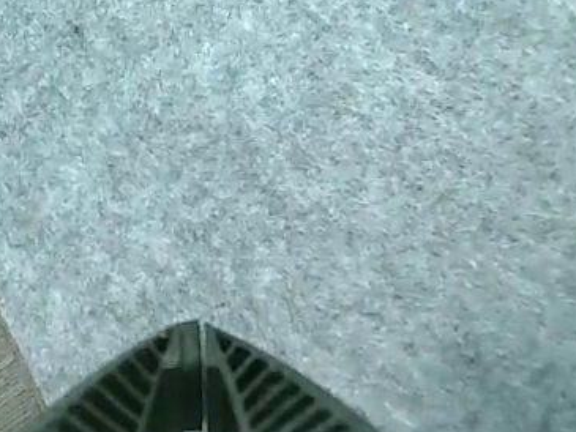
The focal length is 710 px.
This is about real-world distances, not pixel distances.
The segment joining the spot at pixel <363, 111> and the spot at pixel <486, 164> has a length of 4 centimetres.
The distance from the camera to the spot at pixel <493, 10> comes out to 21 centimetres.
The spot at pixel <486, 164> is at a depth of 20 centimetres.
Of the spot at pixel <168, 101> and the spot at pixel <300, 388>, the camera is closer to the spot at pixel <300, 388>.
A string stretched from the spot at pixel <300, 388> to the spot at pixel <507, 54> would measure 14 centimetres.
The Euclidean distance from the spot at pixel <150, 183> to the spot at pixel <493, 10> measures 12 centimetres.
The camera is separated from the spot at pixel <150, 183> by 23 centimetres.
